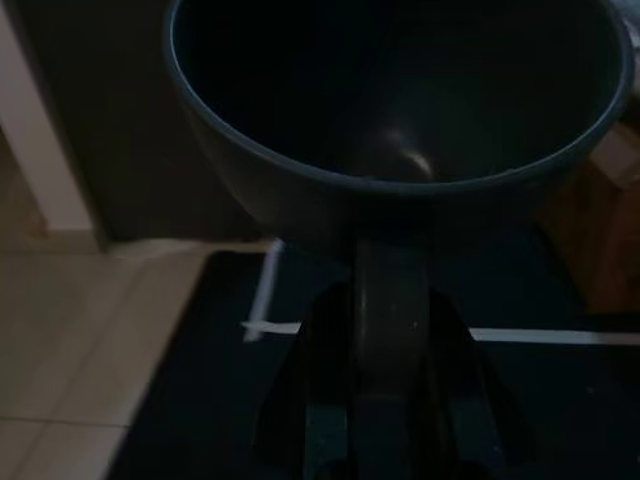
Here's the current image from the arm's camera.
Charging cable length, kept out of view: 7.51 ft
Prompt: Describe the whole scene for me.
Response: A dim wrist or gripper camera view shows a large, dark round bowl close up at the top, with the dark gripper below it. Behind them is a dark surface marked with white tape-like lines. Pale floor tiles show on the left and a brownish, wood-like object sits at the right edge.

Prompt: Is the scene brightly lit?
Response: No, it's quite dark.

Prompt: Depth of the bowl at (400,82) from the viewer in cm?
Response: 16.5 centimeters

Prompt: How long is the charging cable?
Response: 7.51 ft

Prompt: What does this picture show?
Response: A close-up of a dark bowl at a gripper, above a dark surface with white lines and next to a pale tiled floor.

